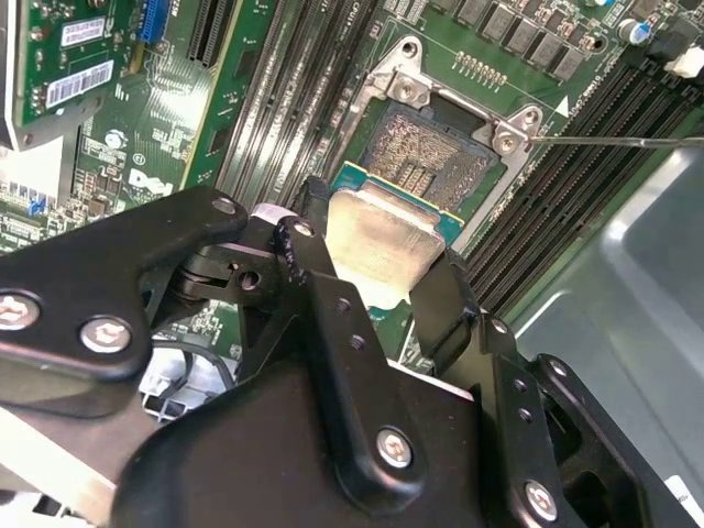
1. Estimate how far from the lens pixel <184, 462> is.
Looks like 0.053 metres.
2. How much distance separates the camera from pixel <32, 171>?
Pixel <32, 171> sits about 0.181 metres away.
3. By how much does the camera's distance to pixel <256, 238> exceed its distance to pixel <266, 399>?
Pixel <256, 238> is 0.043 metres farther back.
